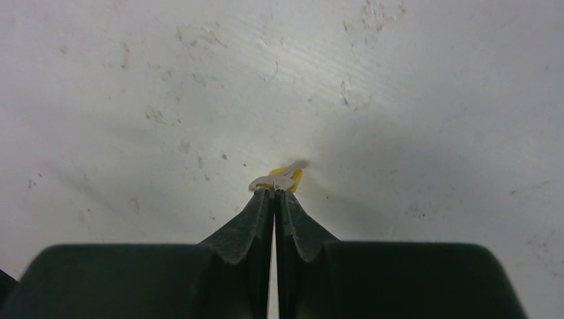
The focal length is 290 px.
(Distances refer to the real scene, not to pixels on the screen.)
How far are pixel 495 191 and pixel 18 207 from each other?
1.319 feet

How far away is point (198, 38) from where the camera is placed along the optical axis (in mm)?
210

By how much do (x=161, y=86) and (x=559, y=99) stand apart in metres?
0.260

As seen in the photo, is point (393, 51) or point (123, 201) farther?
point (123, 201)

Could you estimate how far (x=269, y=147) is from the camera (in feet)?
0.684

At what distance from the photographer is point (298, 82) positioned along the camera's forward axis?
198 millimetres

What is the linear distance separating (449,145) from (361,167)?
0.056 meters

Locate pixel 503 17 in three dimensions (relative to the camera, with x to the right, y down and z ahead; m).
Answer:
(0.130, -0.082, 0.165)

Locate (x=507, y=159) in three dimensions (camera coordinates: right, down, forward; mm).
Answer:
(139, 0, 175)

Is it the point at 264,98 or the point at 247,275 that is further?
the point at 264,98

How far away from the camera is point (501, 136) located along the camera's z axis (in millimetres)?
174

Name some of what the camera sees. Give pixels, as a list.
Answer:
- yellow-headed key (285, 177)

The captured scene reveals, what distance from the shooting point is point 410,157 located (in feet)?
0.616

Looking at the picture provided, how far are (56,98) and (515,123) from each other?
346 mm

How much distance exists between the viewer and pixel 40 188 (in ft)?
0.872

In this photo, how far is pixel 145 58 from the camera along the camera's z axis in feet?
0.728

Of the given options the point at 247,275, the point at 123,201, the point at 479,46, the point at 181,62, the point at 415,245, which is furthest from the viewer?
the point at 123,201

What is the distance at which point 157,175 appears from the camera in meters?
0.234
